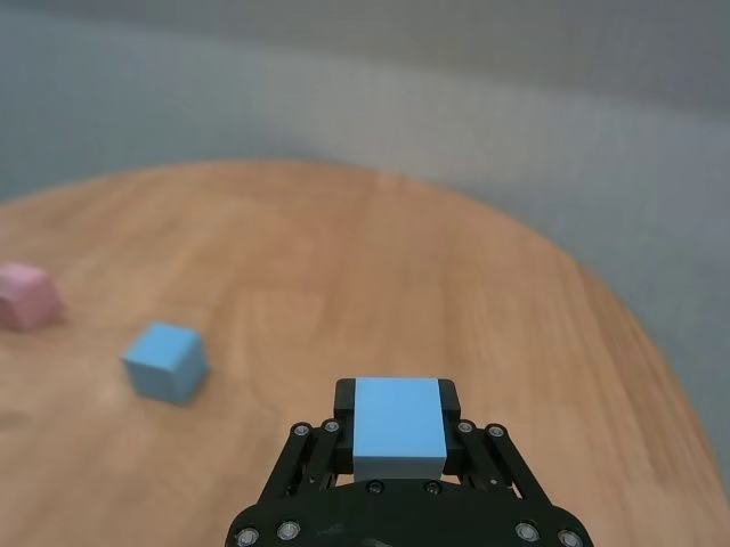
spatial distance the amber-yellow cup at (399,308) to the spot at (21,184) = can't see any amber-yellow cup
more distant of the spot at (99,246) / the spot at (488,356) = the spot at (99,246)
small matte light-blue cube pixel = (398,426)
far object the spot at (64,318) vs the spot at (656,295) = the spot at (656,295)
